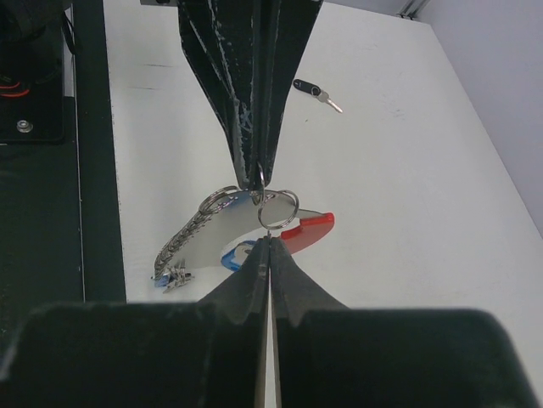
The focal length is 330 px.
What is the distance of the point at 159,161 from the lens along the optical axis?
0.39m

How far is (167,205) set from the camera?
0.38 meters

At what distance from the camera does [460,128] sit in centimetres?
64.7

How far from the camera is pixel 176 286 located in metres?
0.34

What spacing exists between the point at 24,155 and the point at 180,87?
20.2cm

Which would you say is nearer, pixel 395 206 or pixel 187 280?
pixel 187 280

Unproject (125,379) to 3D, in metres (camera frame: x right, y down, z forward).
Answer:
(-0.013, 0.015, 0.029)

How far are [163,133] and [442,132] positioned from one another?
1.666 feet

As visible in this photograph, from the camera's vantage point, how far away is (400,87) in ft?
2.07

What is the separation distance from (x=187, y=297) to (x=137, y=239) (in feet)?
0.26

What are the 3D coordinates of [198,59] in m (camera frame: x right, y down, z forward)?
(-0.034, -0.069, 0.152)

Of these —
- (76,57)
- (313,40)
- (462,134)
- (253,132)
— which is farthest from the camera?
(462,134)

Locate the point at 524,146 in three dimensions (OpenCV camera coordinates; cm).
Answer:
(47.5, -11.6, 61.7)

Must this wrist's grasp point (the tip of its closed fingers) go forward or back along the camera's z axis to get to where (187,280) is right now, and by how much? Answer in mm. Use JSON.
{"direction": "forward", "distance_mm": 198}

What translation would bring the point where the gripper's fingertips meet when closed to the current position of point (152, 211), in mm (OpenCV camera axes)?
(-131, -14, 216)

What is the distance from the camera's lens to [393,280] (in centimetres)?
44.7

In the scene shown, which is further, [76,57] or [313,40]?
[313,40]

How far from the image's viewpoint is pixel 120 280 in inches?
12.92

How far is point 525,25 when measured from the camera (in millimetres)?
601

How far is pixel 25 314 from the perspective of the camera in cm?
28.7

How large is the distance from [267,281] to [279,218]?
0.08 metres

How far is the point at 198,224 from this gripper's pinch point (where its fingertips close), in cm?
4.8

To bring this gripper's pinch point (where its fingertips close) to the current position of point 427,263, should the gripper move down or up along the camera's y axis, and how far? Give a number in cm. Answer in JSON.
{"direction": "down", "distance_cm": 6.2}

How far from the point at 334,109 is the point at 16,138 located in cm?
42.8

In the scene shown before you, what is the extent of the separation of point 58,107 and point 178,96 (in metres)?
0.14

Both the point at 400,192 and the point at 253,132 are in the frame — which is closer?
the point at 253,132

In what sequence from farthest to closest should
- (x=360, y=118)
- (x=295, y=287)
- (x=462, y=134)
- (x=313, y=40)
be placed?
(x=462, y=134) → (x=313, y=40) → (x=360, y=118) → (x=295, y=287)
